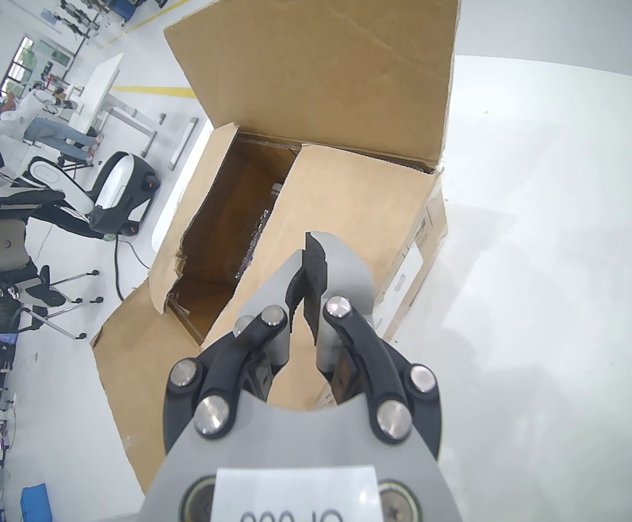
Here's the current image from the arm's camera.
Q: Check if the point at (102,452) is closer to camera than the point at (124,438). (yes/no)
A: no
Q: I'd like the distance from the camera to the point at (441,104).
A: 13 centimeters
Q: Estimate how far from the lens the point at (433,42) is.
A: 11 centimeters
Q: Depth-wise, how much farther is the point at (128,280) than the point at (353,297)?
A: 183 centimeters
